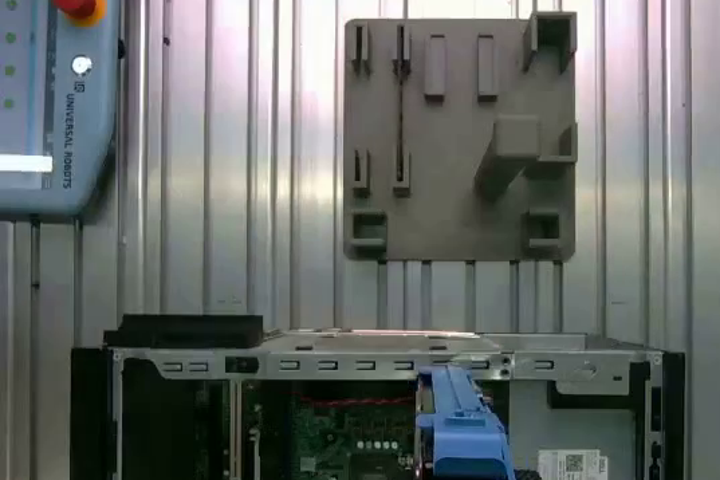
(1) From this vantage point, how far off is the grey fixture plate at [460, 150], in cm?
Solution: Depth: 47.8 centimeters.
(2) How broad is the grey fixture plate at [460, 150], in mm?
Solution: Around 202 millimeters, I'd say.
